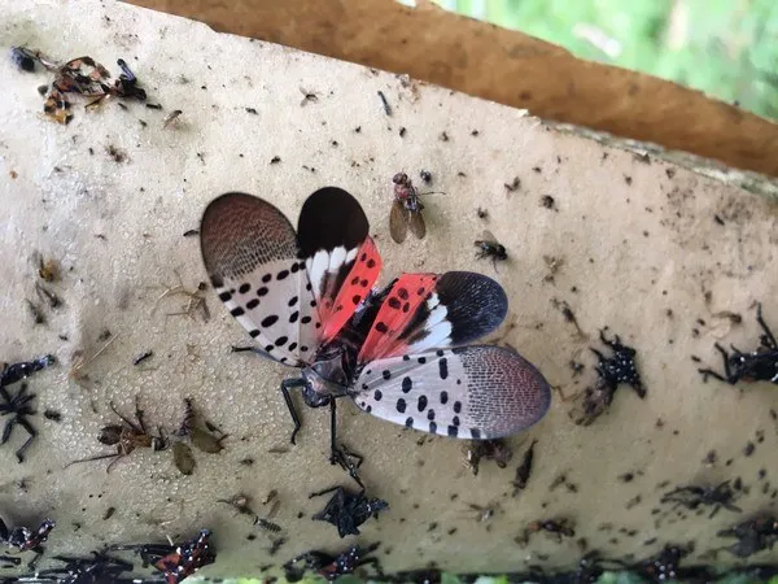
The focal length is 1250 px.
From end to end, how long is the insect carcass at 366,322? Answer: 3.9 centimeters
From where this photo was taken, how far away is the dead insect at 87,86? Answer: 12.8 centimeters
